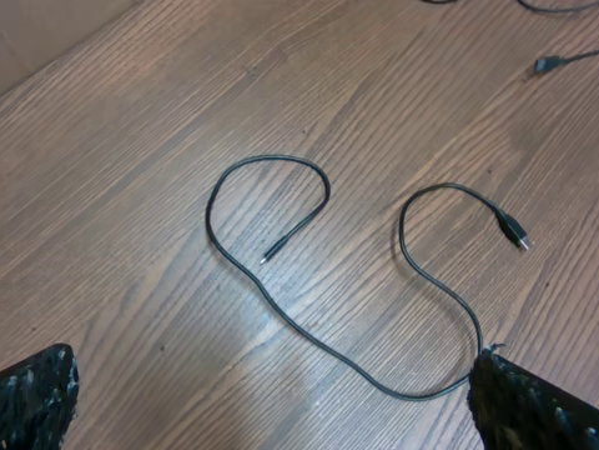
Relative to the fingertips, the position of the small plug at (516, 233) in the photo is higher.
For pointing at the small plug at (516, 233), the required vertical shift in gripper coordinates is down.
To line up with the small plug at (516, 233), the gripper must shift right.
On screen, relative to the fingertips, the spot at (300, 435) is lower.
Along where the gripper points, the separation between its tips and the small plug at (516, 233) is 32.0 centimetres.
